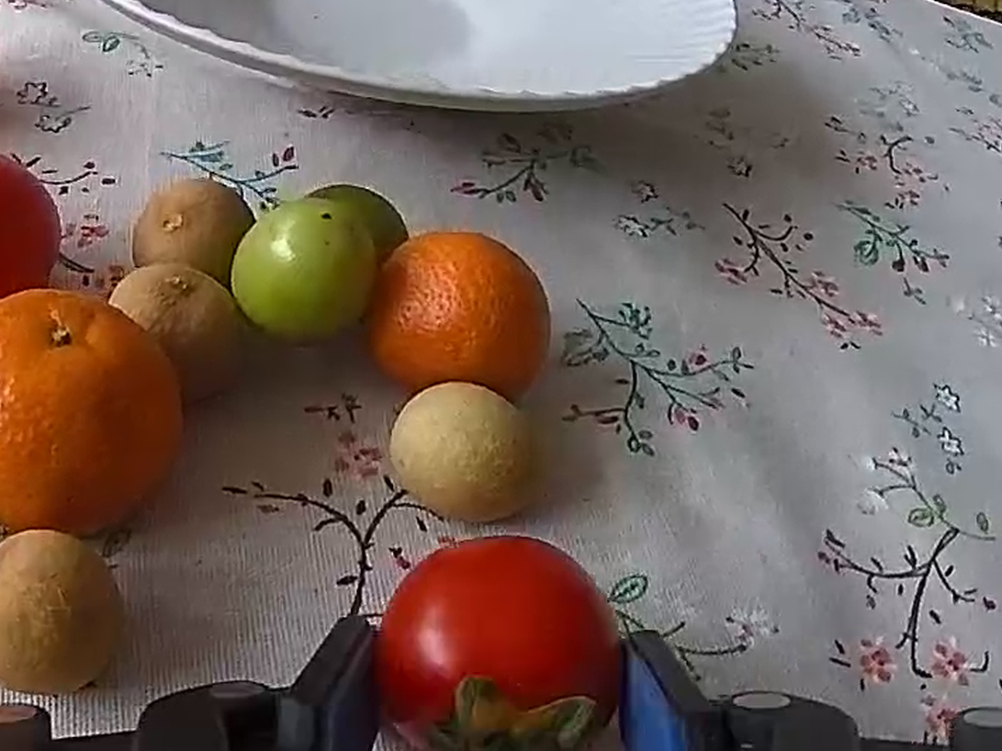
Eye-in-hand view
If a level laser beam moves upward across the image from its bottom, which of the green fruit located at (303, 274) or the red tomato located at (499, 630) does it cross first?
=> the red tomato
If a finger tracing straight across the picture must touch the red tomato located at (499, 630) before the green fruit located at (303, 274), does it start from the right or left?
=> right
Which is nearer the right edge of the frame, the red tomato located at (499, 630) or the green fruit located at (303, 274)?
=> the red tomato
